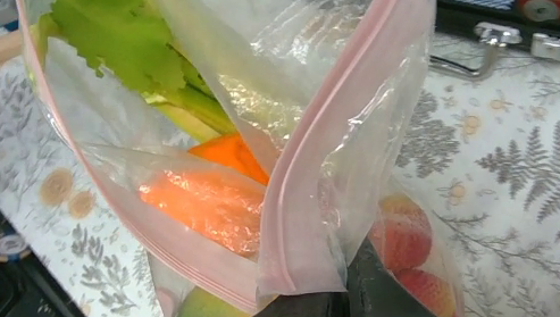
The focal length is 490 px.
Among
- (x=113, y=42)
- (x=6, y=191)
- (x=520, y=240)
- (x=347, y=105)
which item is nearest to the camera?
(x=347, y=105)

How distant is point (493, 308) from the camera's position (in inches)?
12.42

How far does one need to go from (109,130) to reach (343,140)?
99 millimetres

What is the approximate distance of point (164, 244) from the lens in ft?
0.50

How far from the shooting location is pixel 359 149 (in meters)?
0.11

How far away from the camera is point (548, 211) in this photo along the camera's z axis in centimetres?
32.7

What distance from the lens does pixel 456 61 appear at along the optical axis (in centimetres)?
40.4

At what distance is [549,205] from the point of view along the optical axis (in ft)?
1.08

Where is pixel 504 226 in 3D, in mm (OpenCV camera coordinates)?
(163, 49, 335)

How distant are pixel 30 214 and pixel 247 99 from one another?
431mm

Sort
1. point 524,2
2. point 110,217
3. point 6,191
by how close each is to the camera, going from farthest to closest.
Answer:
1. point 6,191
2. point 110,217
3. point 524,2

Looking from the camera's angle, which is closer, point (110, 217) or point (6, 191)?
point (110, 217)

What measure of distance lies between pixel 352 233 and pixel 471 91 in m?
0.31

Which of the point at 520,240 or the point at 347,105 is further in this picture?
the point at 520,240

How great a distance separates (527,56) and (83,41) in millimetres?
338

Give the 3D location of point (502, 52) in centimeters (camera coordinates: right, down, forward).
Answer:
(18.5, -8.8, 39.1)

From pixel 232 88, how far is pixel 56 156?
1.409 ft

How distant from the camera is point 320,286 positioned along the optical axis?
96 millimetres

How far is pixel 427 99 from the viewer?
1.311 ft

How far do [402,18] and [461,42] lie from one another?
337 millimetres

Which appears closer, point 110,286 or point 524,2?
point 524,2

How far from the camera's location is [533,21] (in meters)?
0.35

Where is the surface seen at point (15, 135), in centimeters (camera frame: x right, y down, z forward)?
(-28.0, -2.3, 57.1)
